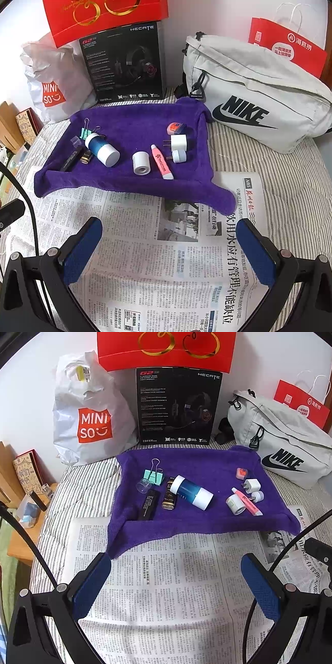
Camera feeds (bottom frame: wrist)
Measured from the camera, the purple towel at 204,465 sits behind the small brown bottle at 169,497 by 78mm.
The newspaper at 168,587 sits 207mm from the camera.
Comparing the green binder clip at 154,476 with the blue-and-white bottle at 192,495, the nearer to the camera is the blue-and-white bottle.
